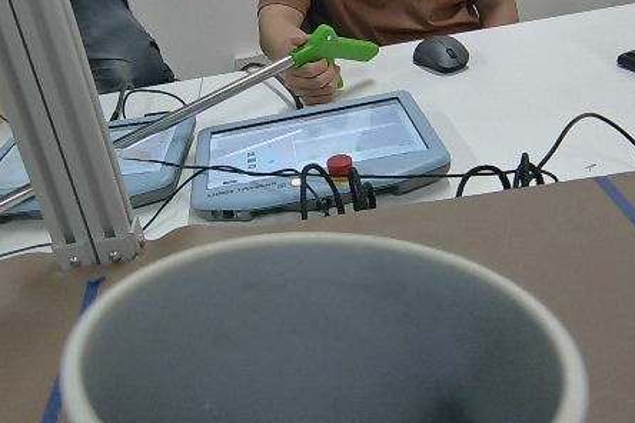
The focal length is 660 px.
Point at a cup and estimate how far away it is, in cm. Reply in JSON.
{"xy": [296, 362], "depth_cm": 15.2}
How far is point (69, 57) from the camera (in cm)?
45.7
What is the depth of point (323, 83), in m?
0.953
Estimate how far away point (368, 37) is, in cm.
137.9
